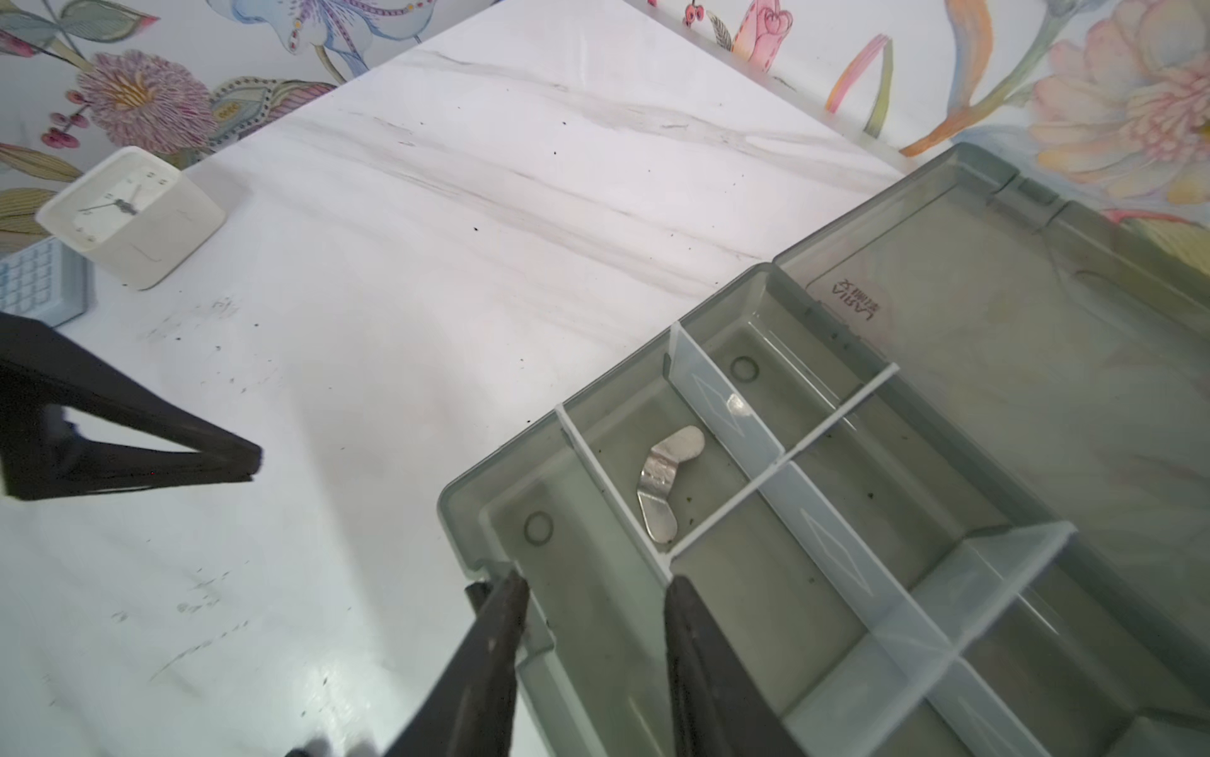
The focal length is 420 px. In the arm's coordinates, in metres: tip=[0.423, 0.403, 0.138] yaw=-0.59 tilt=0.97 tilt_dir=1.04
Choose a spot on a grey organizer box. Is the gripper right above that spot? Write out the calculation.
Grey organizer box: pixel (458, 506)
Where the gripper would land: (609, 600)
Error right in the picture ≈ -0.065 m
Error up in the picture ≈ 0.036 m
Picture right, in the arm's axes = (cos(yaw), sin(yaw)) = (cos(-0.59), sin(-0.59)) = (0.831, -0.556)
Picture up, in the arm's axes = (-sin(yaw), cos(yaw)) = (0.556, 0.831)
Move = error right × picture right + error up × picture up = -0.065 × (0.831, -0.556) + 0.036 × (0.556, 0.831) = (-0.034, 0.066) m
Goal = tip + move = (0.423, 0.403) + (-0.034, 0.066) = (0.389, 0.469) m
Distance to move = √((-0.034)² + 0.066²) = 0.074 m
Lined up (within 0.02 m)? 0.074 ≥ 0.02, so no
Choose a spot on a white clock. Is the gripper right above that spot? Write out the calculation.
White clock: pixel (130, 216)
Where the gripper would land: (609, 600)
Error right in the picture ≈ -0.348 m
Error up in the picture ≈ 0.240 m
Picture right, in the arm's axes = (cos(yaw), sin(yaw)) = (cos(-0.59), sin(-0.59)) = (0.831, -0.556)
Picture up, in the arm's axes = (-sin(yaw), cos(yaw)) = (0.556, 0.831)
Move = error right × picture right + error up × picture up = -0.348 × (0.831, -0.556) + 0.240 × (0.556, 0.831) = (-0.156, 0.393) m
Goal = tip + move = (0.423, 0.403) + (-0.156, 0.393) = (0.267, 0.796) m
Distance to move = √((-0.156)² + 0.393²) = 0.423 m
Lined up (within 0.02 m)? 0.423 ≥ 0.02, so no
